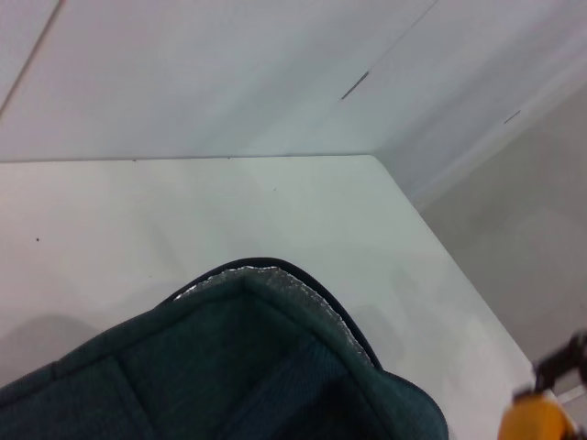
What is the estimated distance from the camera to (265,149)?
2.121 ft

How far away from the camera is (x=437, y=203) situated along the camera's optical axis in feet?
4.950

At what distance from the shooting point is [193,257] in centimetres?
48.5

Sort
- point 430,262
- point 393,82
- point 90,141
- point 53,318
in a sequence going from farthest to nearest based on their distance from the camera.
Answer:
point 430,262 → point 393,82 → point 90,141 → point 53,318

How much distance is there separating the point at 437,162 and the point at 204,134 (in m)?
0.760

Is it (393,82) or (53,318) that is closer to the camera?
(53,318)

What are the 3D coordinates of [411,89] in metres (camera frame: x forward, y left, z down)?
(0.737, -0.162, -0.175)

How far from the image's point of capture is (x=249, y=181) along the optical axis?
0.611 m

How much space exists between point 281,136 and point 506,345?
0.459 m

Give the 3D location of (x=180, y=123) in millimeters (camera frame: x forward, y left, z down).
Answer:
(495, 95, -88)

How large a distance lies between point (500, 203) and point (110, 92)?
1.222 m

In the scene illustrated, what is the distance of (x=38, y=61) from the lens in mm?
345

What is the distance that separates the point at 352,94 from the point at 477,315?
1.237 ft

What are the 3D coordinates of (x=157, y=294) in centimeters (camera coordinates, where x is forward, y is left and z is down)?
(43.3, 10.1, 5.6)

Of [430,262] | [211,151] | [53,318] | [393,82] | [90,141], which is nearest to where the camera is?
[53,318]

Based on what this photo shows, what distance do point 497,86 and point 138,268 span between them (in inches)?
28.85

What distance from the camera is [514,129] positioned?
4.247ft

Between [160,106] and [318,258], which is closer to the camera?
[160,106]

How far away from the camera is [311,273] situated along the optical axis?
589 mm

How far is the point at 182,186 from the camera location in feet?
1.736

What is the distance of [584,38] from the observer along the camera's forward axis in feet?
3.173

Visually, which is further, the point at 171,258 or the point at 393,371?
the point at 393,371

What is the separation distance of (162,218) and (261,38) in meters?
0.173
